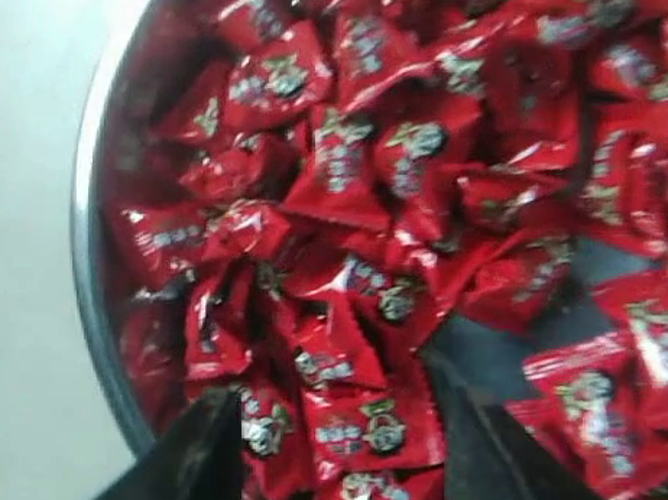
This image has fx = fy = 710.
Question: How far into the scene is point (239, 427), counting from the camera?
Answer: It's roughly 10.8 centimeters from the lens.

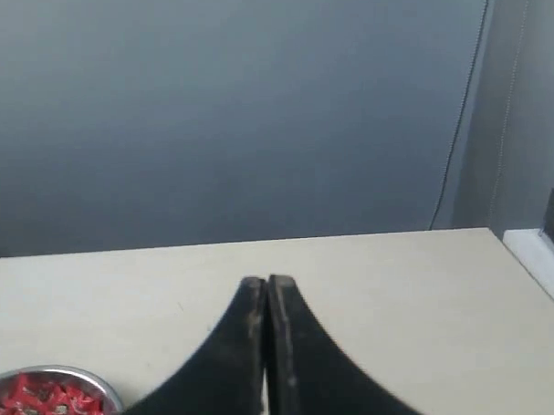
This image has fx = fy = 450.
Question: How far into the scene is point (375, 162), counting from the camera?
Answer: It's roughly 92.9 centimeters from the lens.

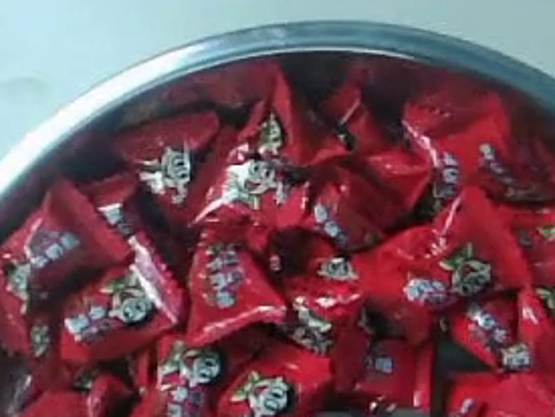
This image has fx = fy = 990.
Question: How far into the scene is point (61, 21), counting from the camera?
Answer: It's roughly 31.9 centimeters from the lens.

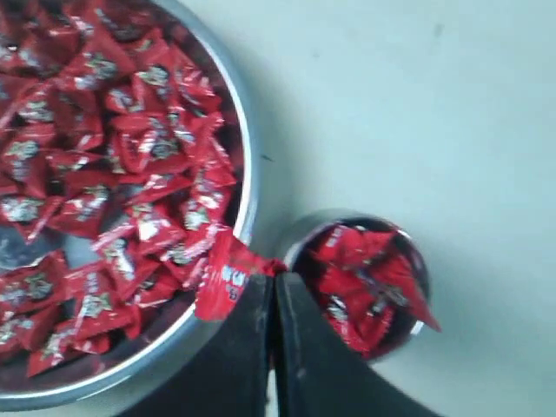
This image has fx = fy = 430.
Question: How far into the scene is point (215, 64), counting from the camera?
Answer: It's roughly 23.4 centimeters from the lens.

